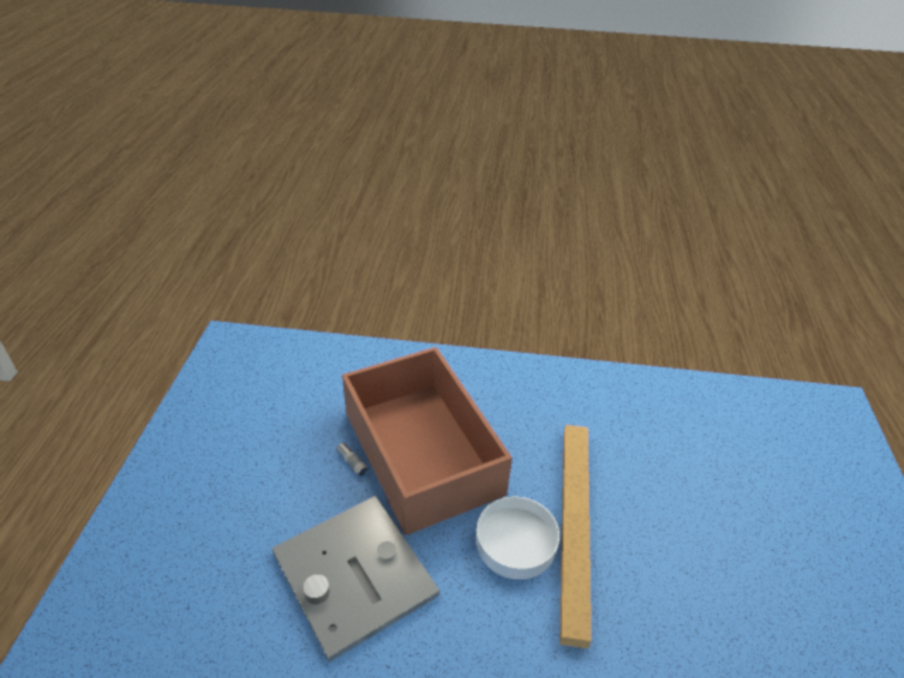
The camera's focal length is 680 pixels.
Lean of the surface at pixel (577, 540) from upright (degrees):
90
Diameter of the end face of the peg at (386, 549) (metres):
0.021
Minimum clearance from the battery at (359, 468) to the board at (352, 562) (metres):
0.040
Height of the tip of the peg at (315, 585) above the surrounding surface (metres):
0.014
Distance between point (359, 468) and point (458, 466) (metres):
0.123
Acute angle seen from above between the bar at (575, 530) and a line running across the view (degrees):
82
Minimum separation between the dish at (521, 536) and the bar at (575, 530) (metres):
0.005
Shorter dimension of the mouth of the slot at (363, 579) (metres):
0.011
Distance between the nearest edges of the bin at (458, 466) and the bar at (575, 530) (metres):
0.066
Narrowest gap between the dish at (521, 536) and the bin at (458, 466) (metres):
0.015
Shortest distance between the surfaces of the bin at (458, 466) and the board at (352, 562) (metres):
0.006
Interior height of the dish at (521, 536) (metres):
0.021
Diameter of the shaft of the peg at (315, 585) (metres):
0.026
